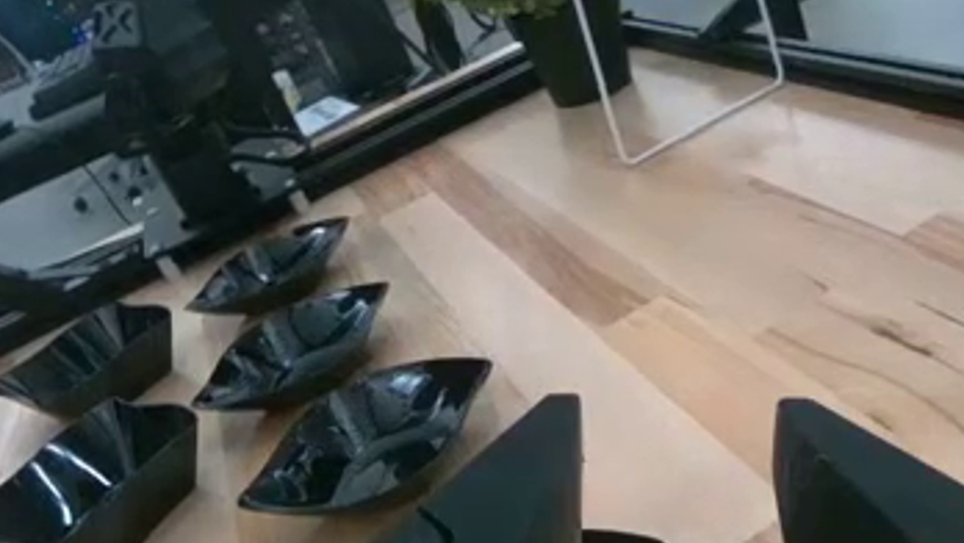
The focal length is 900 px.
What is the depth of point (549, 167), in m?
0.579
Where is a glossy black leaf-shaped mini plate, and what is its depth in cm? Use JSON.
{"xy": [375, 436], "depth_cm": 36.1}
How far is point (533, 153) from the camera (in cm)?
61.4
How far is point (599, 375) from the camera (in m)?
0.374
